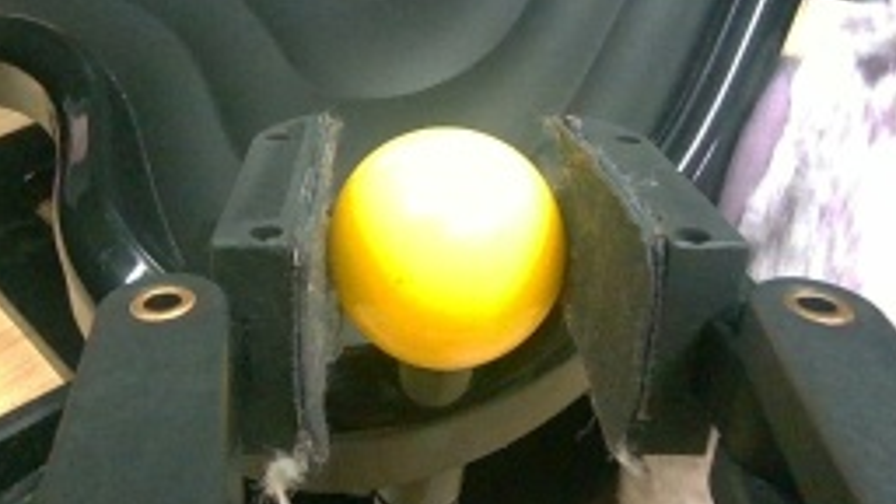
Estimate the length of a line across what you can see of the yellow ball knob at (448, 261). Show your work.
Physical span ≈ 2.7 cm
Edge pixels: (448, 127), (448, 369)
Span in the image = 369 - 127 = 242 px
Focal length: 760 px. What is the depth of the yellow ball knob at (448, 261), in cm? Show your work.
Depth = focal length × physical span / span in the image = 760 × 2.7 / 242 = 8.5 cm
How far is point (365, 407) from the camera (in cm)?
9.9
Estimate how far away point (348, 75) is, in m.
0.173
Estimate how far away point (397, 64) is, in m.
0.172
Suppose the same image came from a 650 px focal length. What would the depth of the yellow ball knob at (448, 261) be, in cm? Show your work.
Depth = focal length × physical span / span in the image = 650 × 2.7 / 242 = 7.3 cm
